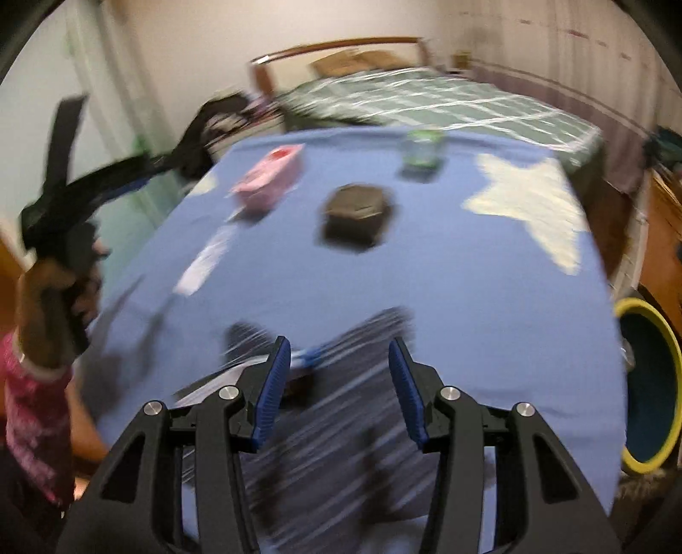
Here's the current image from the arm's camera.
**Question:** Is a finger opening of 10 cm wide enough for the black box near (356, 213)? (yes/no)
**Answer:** Yes

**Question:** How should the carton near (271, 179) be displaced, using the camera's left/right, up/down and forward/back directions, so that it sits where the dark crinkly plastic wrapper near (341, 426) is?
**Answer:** Right 8.6 cm, then down 21.6 cm, then back 15.9 cm

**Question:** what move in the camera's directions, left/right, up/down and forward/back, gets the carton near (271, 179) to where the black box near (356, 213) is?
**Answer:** Right 10.0 cm, then down 6.5 cm, then back 7.0 cm

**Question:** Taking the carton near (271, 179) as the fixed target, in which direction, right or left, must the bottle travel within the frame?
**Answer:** Left

